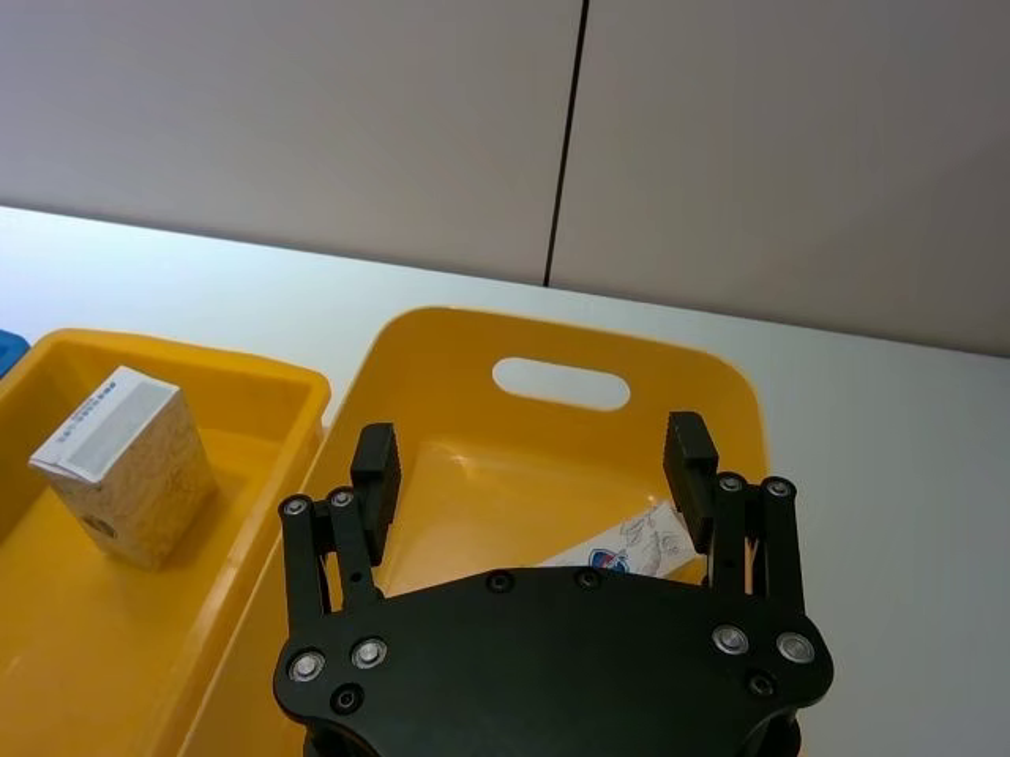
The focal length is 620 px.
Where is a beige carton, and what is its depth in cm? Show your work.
Location: (125, 467)
Edges: (81, 522), (190, 413)
Size in pixels = √((190 − 81)² + (522 − 413)²) = 154 px
Actual size ≈ 7.4 cm
Depth = focal length × actual size ÷ size in pixels = 620 × 7.4 ÷ 154 = 29.8 cm
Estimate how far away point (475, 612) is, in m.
0.114
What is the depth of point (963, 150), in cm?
37.7
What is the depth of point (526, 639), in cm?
10.8
